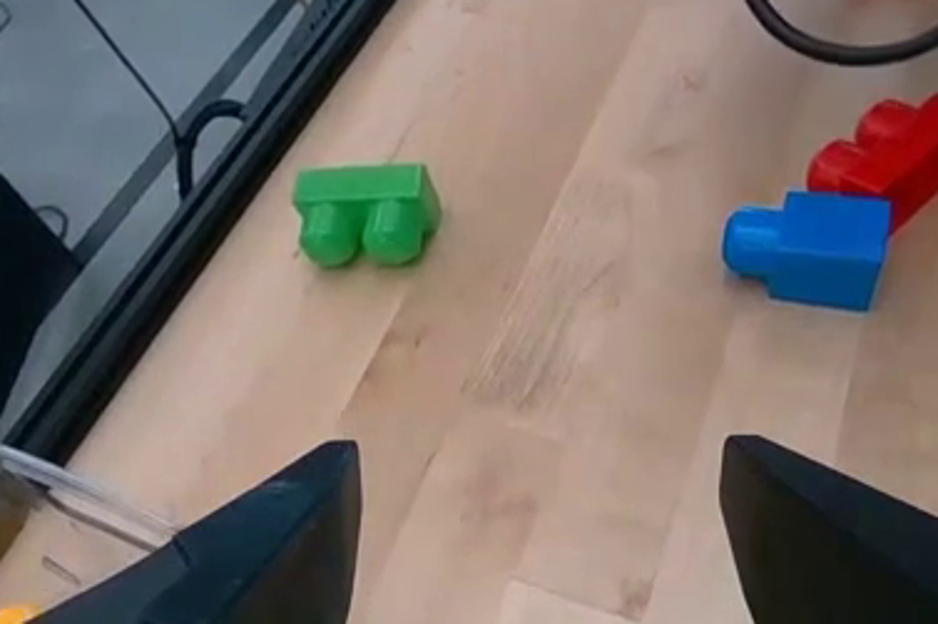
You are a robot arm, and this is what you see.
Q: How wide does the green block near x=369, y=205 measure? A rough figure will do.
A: About 41 millimeters across.
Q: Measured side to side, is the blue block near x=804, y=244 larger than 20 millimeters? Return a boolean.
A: True
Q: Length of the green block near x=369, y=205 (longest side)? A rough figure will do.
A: That's around 64 millimeters.
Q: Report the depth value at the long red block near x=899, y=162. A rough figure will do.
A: Roughly 317 millimeters from the viewpoint.
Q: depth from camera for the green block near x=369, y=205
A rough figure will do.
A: Roughly 372 millimeters from the viewpoint.
